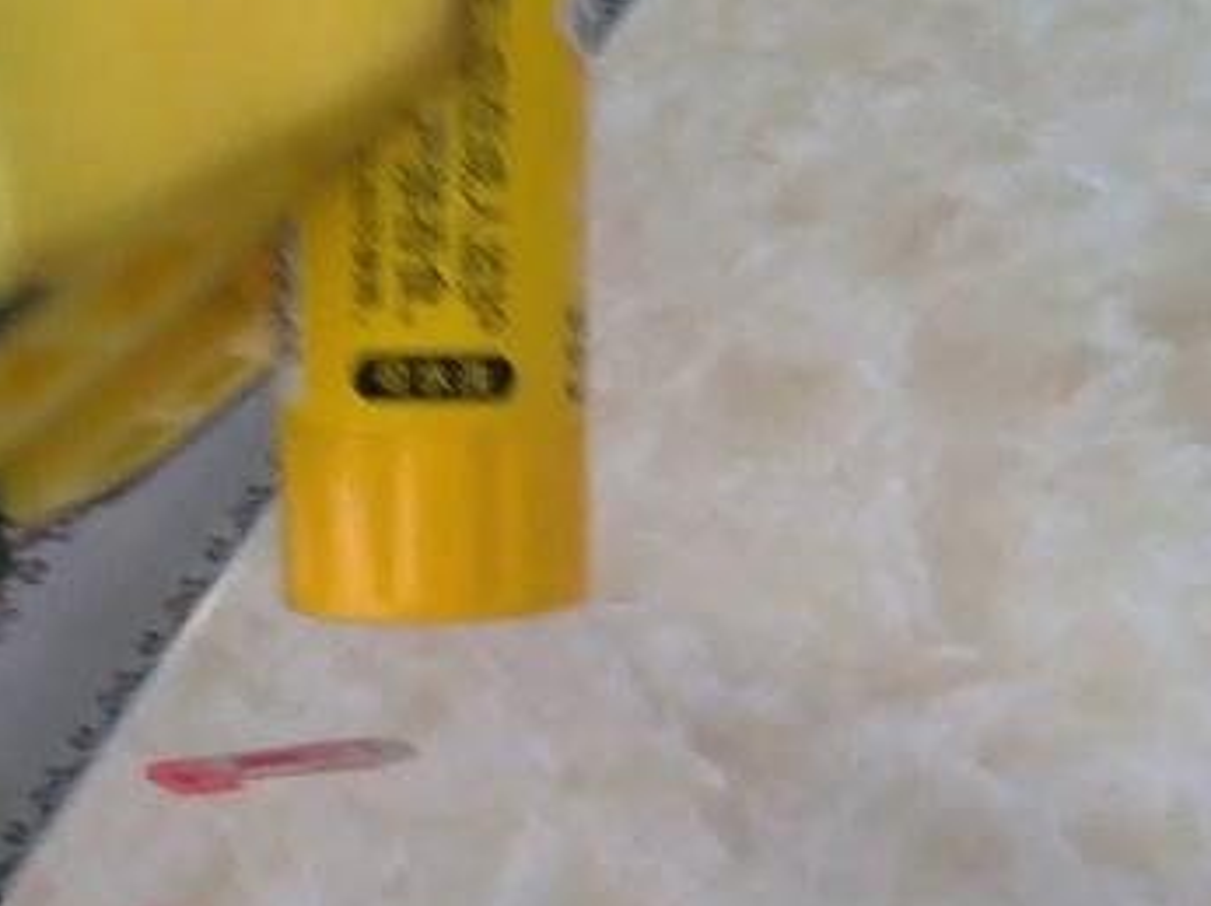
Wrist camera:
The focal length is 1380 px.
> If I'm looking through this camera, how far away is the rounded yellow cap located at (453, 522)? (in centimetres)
It's 10.1 cm away.
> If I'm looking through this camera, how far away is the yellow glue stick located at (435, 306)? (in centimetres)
It's 9.8 cm away.
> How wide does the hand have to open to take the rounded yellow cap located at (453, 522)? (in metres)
Close to 0.015 m.
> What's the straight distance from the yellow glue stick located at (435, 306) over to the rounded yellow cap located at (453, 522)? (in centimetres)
It's about 1.6 cm.
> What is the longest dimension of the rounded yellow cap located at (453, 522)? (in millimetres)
My estimate is 23 mm.
